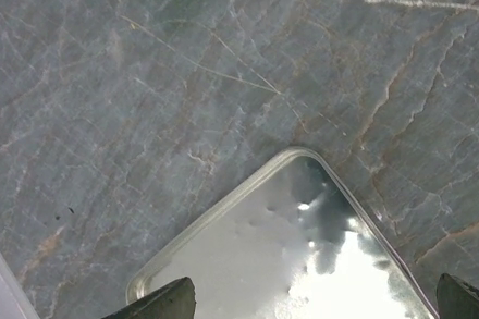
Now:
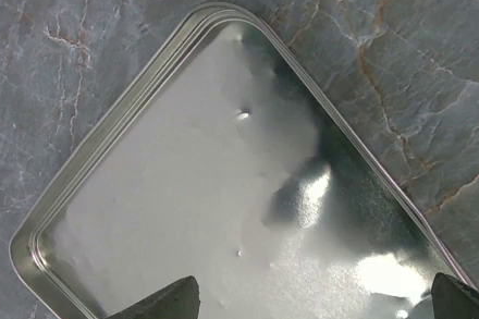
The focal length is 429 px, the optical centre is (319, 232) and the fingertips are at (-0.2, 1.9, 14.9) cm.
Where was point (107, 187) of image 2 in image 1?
[206, 246]
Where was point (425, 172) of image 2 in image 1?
[407, 241]
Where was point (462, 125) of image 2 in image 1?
[427, 216]
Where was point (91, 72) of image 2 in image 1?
[212, 176]
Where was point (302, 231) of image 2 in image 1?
[332, 276]
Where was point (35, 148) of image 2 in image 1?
[161, 220]
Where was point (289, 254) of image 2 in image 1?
[322, 291]
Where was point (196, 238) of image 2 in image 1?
[261, 281]
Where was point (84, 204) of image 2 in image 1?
[184, 257]
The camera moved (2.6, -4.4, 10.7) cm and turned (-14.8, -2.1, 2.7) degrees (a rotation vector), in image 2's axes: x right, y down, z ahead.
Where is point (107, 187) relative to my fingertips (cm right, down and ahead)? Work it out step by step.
Same point in image 1: (206, 246)
Lens distortion: small
With the camera's turn undone = (206, 246) rotated by (14.8, 2.1, -2.7) degrees = (218, 139)
Disparity in x = 218 - 107 = 111 px
Pixels from centre = 218 - 319 = -101 px
Depth = (focal length * move right - pixels from centre * move ahead) / disparity = (429 * 2.6 - (-101) * 10.7) / 111 = (1115.4 - (-1080.7)) / 111 = 2196.1 / 111 = 19.8 cm
Right of the camera = (x - centre x) * depth / focal length = (107 - 319) * 19.8 / 429 = -9.8 cm
Down from the camera = (y - centre y) * depth / focal length = (187 - 232) * 19.8 / 429 = -2.1 cm
From the fingertips = (right, down, depth) - fingertips = (-9.8, -2.1, 19.8) - (-0.2, 1.9, 14.9) = (-9.6, -4.0, 4.9) cm
Would closing now pinch that exact spot? no
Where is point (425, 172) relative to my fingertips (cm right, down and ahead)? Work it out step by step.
Same point in image 1: (407, 241)
Lens distortion: small
With the camera's turn undone = (407, 241) rotated by (14.8, 2.1, -2.7) degrees = (424, 123)
Disparity in y = 123 - 172 = -49 px
Pixels from centre = 123 - 232 = -109 px
Depth = (focal length * move down - pixels from centre * move ahead) / disparity = (429 * (-4.4) - (-109) * 10.7) / (-49) = (-1887.6 - (-1166.3)) / (-49) = -721.3 / (-49) = 14.7 cm
Right of the camera = (x - centre x) * depth / focal length = (425 - 319) * 14.7 / 429 = 3.6 cm
Down from the camera = (y - centre y) * depth / focal length = (172 - 232) * 14.7 / 429 = -2.1 cm
From the fingertips = (right, down, depth) - fingertips = (3.6, -2.1, 14.7) - (-0.2, 1.9, 14.9) = (3.8, -4.0, -0.2) cm
Would closing now pinch that exact spot? no
